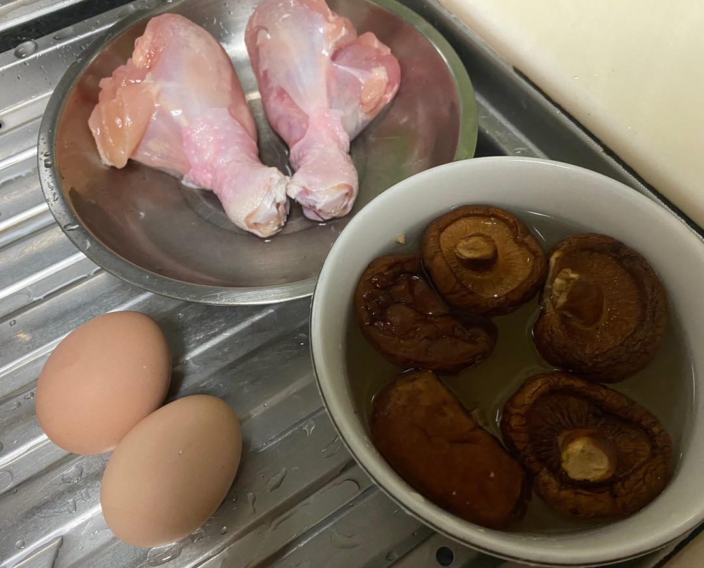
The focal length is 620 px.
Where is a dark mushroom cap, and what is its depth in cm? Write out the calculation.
Position in the image: (587, 445)
Opposite edges: (508, 400), (661, 489)
Size in the image = √((661 - 508)² + (489 - 400)²) = 177 px
Actual size ≈ 5.0 cm
Depth = focal length · actual size / size in the image = 620 · 5.0 / 177 = 17.5 cm
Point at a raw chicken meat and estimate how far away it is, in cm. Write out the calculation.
Position in the image: (190, 122)
Opposite edges: (132, 54), (280, 227)
Size in the image = √((280 - 132)² + (227 - 54)²) = 228 px
Actual size ≈ 9.9 cm
Depth = focal length · actual size / size in the image = 620 · 9.9 / 228 = 26.9 cm
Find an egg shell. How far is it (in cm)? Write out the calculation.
Position in the image: (172, 471)
Opposite edges: (117, 535), (227, 404)
Size in the image = √((227 - 117)² + (535 - 404)²) = 171 px
Actual size ≈ 5.9 cm
Depth = focal length · actual size / size in the image = 620 · 5.9 / 171 = 21.4 cm
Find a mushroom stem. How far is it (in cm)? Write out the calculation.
Position in the image: (578, 298)
Opposite edges: (557, 275), (600, 320)
Size in the image = √((600 - 557)² + (320 - 275)²) = 62 px
Actual size ≈ 1.9 cm
Depth = focal length · actual size / size in the image = 620 · 1.9 / 62 = 19.0 cm
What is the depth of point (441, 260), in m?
0.199
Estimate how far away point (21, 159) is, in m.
0.302
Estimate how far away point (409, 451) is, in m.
0.173
